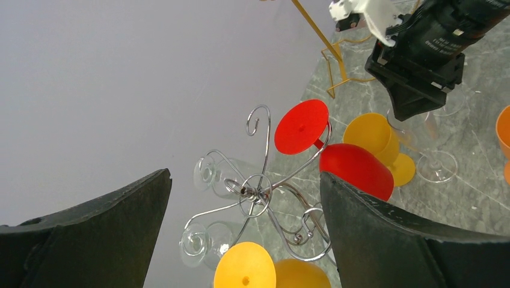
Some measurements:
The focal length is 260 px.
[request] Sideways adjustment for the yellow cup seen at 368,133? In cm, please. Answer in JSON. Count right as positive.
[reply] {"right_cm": 21.8}
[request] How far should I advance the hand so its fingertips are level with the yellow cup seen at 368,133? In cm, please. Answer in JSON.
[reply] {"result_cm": 24.4}
